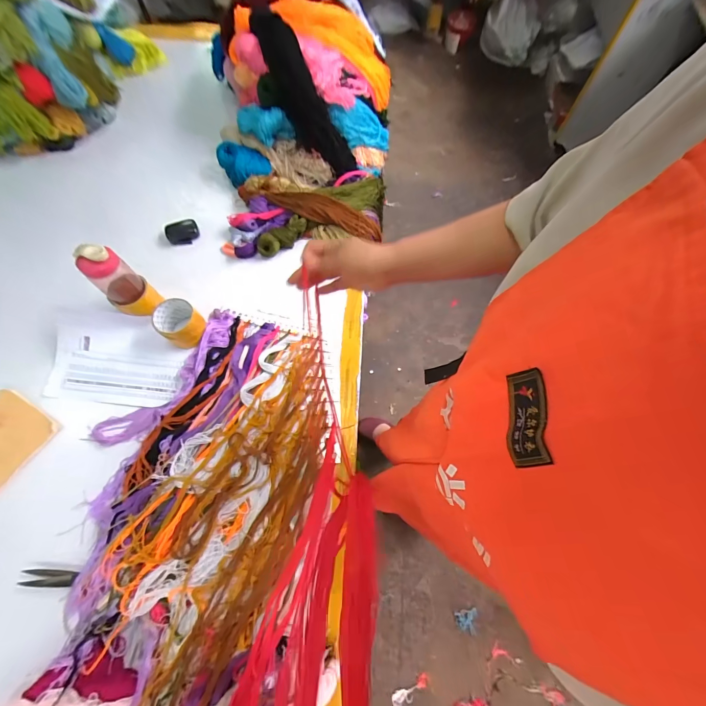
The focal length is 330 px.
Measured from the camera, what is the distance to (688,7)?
1.610 meters

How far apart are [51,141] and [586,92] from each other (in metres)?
2.452

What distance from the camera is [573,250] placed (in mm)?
227

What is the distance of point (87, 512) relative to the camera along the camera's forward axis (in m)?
0.600

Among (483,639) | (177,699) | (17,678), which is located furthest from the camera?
(483,639)

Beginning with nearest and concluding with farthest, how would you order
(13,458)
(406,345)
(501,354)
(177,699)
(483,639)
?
(501,354)
(177,699)
(13,458)
(483,639)
(406,345)

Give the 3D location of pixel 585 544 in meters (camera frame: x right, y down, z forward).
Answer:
(0.121, 0.100, 0.171)

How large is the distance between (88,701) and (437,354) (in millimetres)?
1361

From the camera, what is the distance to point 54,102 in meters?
0.920

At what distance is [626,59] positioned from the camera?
5.582 ft

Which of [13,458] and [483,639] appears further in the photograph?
[483,639]

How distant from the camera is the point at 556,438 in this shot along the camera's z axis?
0.185 meters

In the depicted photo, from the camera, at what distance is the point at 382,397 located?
1352mm

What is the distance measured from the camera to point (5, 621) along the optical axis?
544mm

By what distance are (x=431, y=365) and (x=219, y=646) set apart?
1.192m

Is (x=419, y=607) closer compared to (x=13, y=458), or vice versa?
(x=13, y=458)

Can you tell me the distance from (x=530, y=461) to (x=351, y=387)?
51.8cm

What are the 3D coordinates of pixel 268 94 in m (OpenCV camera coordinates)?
(-0.206, -0.633, 0.802)

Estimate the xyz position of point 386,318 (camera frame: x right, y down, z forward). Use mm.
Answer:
(148, -153, 1427)

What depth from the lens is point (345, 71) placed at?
86.0 centimetres

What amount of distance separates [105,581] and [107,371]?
0.397m

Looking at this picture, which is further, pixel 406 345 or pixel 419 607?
pixel 406 345

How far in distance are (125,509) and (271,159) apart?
2.881 feet
